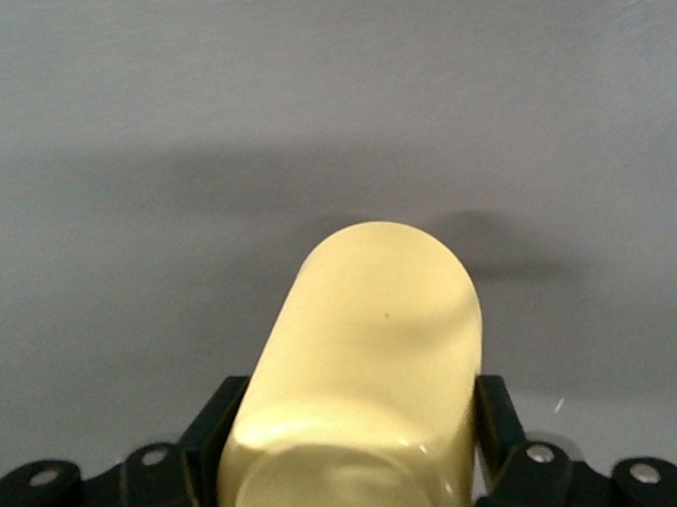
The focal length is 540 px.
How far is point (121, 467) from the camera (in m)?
0.110
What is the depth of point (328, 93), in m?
0.219
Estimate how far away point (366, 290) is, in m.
0.151
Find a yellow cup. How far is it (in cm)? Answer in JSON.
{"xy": [348, 455], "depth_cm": 10.8}
